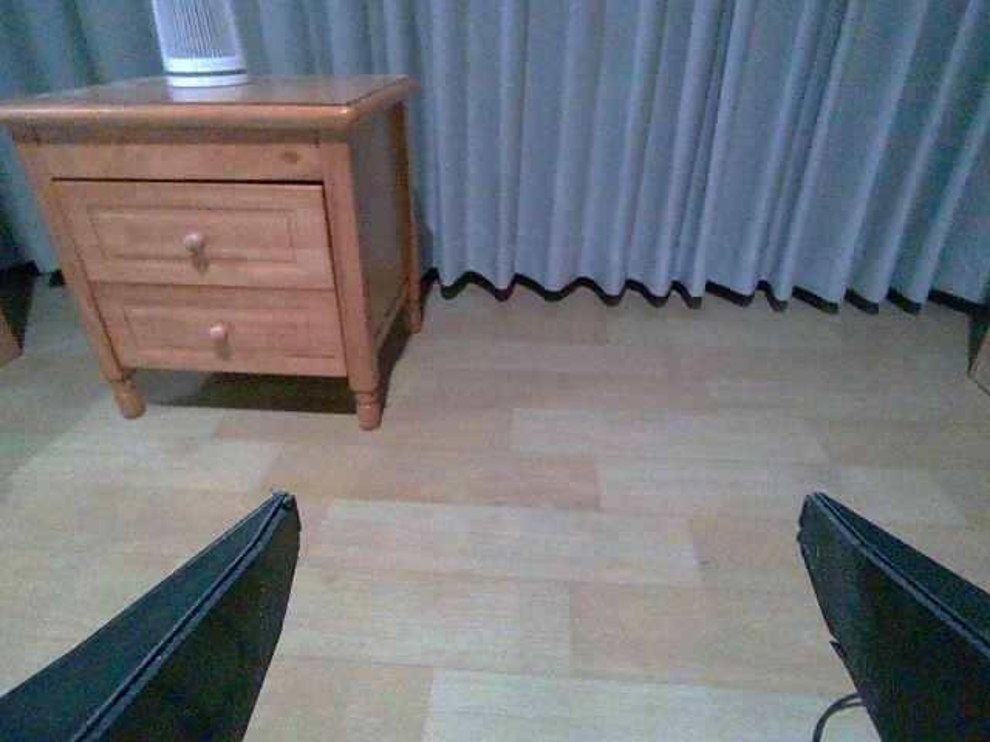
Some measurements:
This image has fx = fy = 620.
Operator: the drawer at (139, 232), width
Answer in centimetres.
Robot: 14.4 cm or so.
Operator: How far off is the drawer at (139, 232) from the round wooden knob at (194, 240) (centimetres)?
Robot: Roughly 7.9 cm in a straight line.
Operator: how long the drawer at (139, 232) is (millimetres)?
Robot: 365 mm or so.
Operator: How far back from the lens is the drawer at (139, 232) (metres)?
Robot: Somewhere near 0.844 m.
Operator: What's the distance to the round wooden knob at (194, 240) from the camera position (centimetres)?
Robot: 84.0 cm, roughly.
